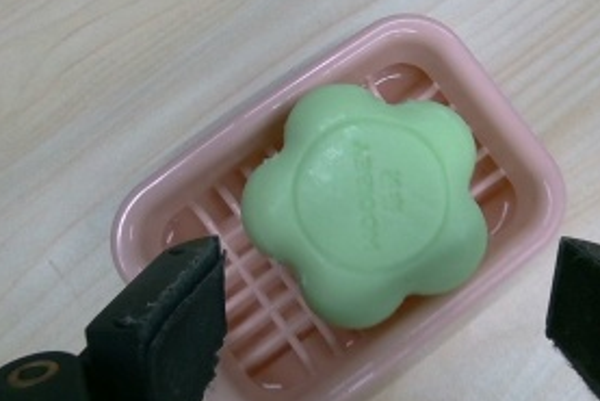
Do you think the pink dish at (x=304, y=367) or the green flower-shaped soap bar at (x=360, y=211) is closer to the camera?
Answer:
Looking at the pink dish at (x=304, y=367) and the green flower-shaped soap bar at (x=360, y=211), the camera sits closer to the green flower-shaped soap bar.
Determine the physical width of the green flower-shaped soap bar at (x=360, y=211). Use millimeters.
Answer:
The true width of the green flower-shaped soap bar at (x=360, y=211) is 58 mm.
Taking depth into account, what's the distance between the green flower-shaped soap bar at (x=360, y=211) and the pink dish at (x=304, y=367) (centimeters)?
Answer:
The pink dish at (x=304, y=367) lies at a distance from the green flower-shaped soap bar at (x=360, y=211) of about 5.6 cm.
